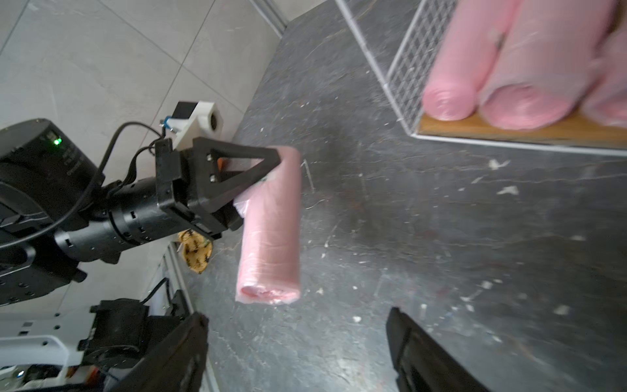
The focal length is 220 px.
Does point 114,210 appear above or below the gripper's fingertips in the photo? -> above
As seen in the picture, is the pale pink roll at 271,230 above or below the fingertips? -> above
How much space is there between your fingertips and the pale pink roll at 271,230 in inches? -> 3.6 in
